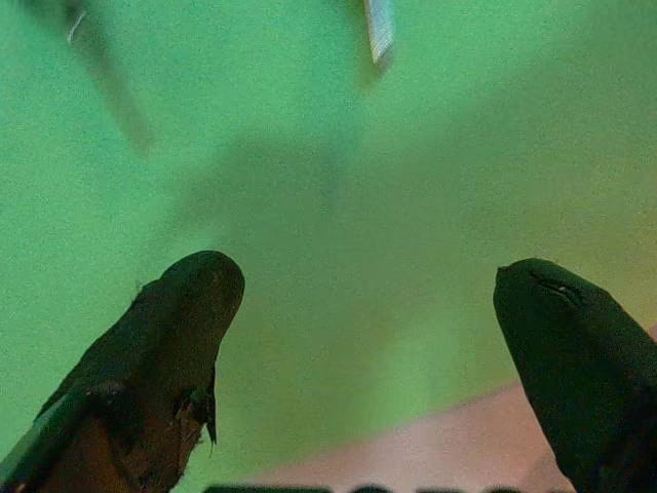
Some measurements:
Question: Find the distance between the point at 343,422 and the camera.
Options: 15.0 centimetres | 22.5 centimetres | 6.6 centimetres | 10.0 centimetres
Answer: 22.5 centimetres

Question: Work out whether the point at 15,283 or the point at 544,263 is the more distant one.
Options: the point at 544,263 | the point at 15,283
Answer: the point at 15,283

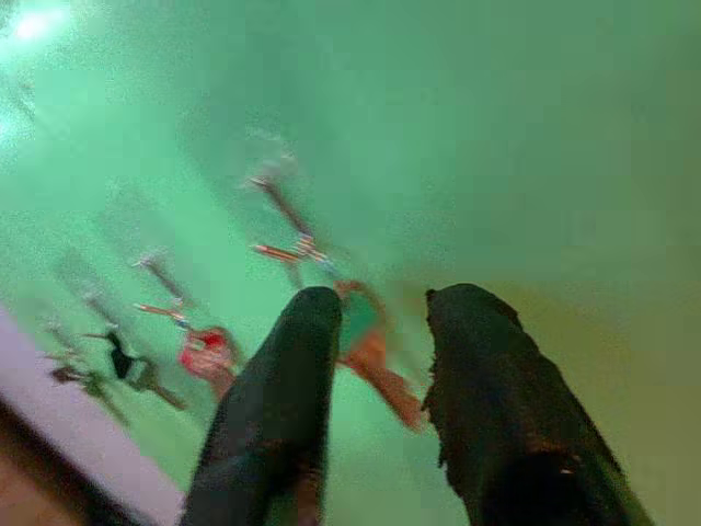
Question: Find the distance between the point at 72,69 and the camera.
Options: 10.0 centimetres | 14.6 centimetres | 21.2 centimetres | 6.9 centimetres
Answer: 14.6 centimetres

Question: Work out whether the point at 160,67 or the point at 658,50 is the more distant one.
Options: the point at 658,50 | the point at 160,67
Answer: the point at 160,67

